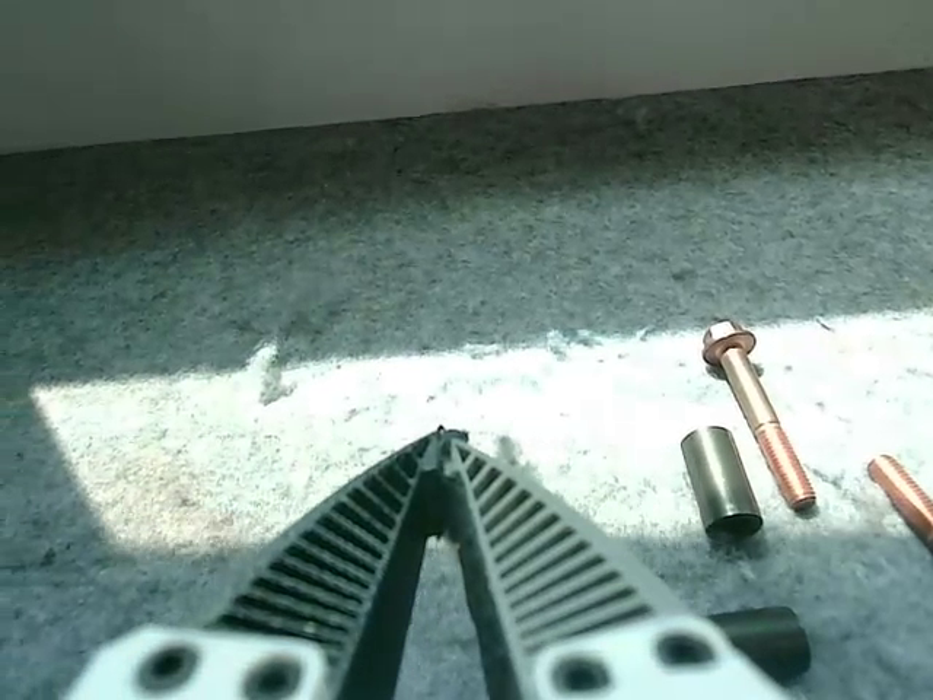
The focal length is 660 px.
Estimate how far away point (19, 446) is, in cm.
25.8
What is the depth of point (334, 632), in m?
0.08
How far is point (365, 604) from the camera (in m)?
0.09
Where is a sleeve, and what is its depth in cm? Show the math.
Pixel: (722, 481)
Edge pixels: (705, 427), (736, 535)
Span in pixels = √((736 − 705)² + (535 − 427)²) = 112 px
Physical span ≈ 3.6 cm
Distance from the camera = focal length × physical span / span in pixels = 660 × 3.6 / 112 = 21.2 cm
